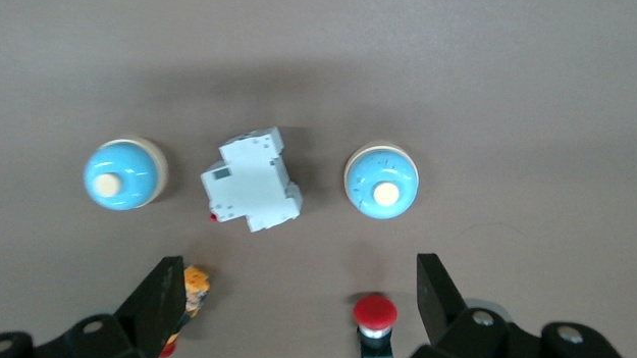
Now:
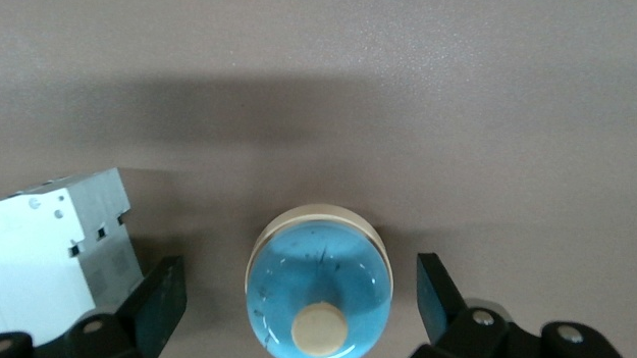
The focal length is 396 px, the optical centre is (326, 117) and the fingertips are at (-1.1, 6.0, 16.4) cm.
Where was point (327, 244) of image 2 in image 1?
[387, 159]
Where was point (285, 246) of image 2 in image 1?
[368, 160]
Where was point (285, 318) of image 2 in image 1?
[370, 191]
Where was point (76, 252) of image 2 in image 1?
[273, 163]
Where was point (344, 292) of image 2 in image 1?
[397, 179]
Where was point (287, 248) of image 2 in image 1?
[369, 160]
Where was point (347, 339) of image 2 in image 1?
[399, 198]
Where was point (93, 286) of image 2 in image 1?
[280, 180]
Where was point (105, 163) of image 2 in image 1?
[269, 123]
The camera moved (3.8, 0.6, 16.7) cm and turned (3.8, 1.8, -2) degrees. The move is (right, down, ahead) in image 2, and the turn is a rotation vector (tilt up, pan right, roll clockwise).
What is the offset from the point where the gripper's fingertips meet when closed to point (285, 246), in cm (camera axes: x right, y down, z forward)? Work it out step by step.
Match in image 1: (368, 160)
Lens distortion: small
Without the rotation = (368, 160) rotated by (-3.8, -1.8, 2) degrees = (354, 188)
Shift in x = 354 - 285 = 69 px
Pixels from centre = 354 - 326 = 28 px
Depth = (focal length * move right - pixels from centre * move ahead) / shift = (396 * 3.8 - 28 * 16.7) / 69 = (1504.8 - 467.6) / 69 = 1037.2 / 69 = 15.0 cm
Right of the camera = (x - centre x) * depth / focal length = (285 - 326) * 15.0 / 396 = -1.6 cm
Down from the camera = (y - centre y) * depth / focal length = (246 - 117) * 15.0 / 396 = 4.9 cm
Offset = (right, down, depth) - fingertips = (-1.6, 4.9, 15.0) - (-1.1, 6.0, 16.4) = (-0.5, -1.1, -1.4) cm
Between the fingers? maybe
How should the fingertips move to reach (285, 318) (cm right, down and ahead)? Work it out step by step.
Match in image 1: (370, 191)
Lens distortion: small
Without the rotation = (370, 191) rotated by (-3.8, -1.8, 2) degrees = (355, 220)
Shift in y = 220 - 318 = -98 px
Pixels from centre = 220 - 117 = 103 px
Depth = (focal length * move down - pixels from centre * move ahead) / shift = (396 * 0.6 - 103 * 16.7) / (-98) = (237.6 - 1720.1) / (-98) = -1482.5 / (-98) = 15.1 cm
Right of the camera = (x - centre x) * depth / focal length = (285 - 326) * 15.1 / 396 = -1.6 cm
Down from the camera = (y - centre y) * depth / focal length = (318 - 117) * 15.1 / 396 = 7.7 cm
Offset = (right, down, depth) - fingertips = (-1.6, 7.7, 15.1) - (-1.1, 6.0, 16.4) = (-0.5, 1.7, -1.3) cm
Between the fingers? maybe
